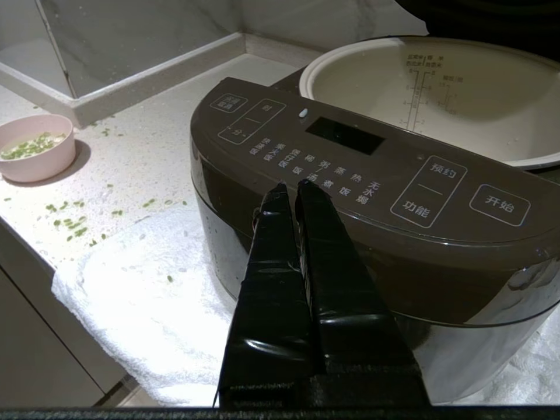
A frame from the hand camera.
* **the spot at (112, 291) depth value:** 36.2 cm.
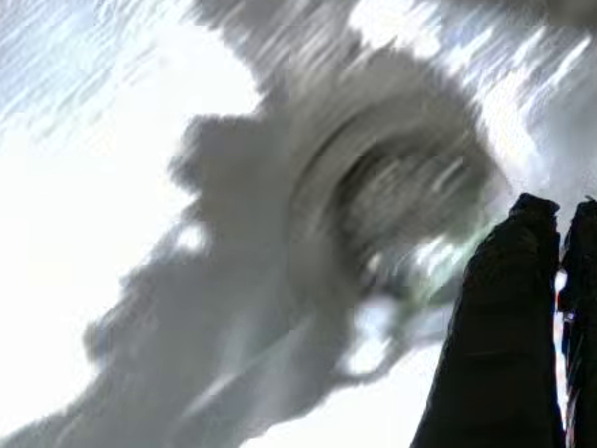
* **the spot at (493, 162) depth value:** 42.8 cm.
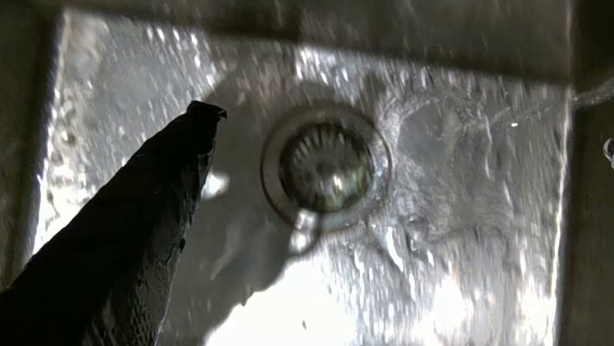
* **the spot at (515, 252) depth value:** 48.9 cm.
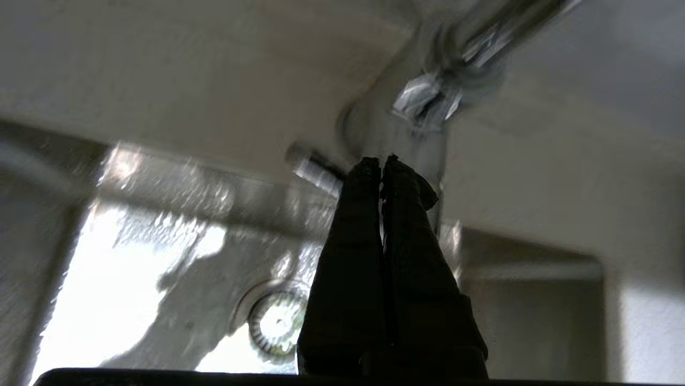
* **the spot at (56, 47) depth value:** 20.3 cm.
